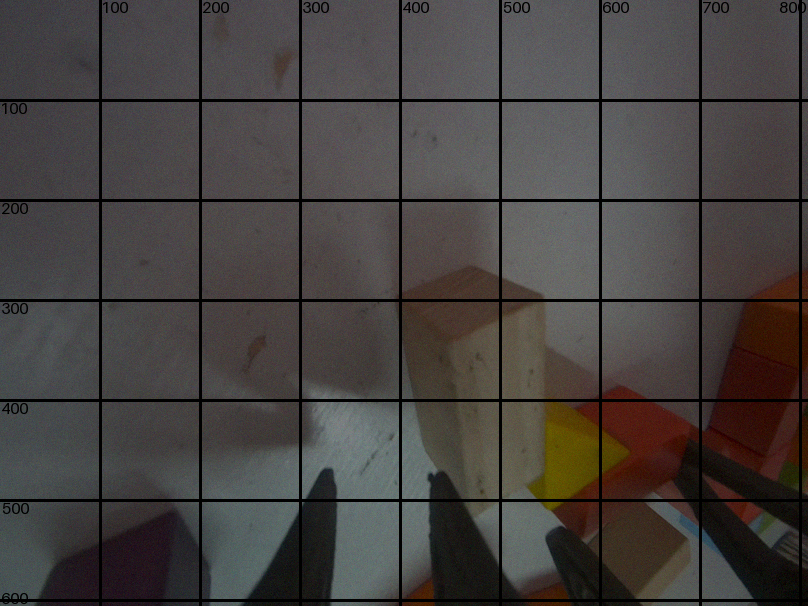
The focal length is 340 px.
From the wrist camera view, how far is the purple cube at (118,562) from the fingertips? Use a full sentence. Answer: Right now, the purple cube at (118,562) is 6.6 cm from the gripper tips.
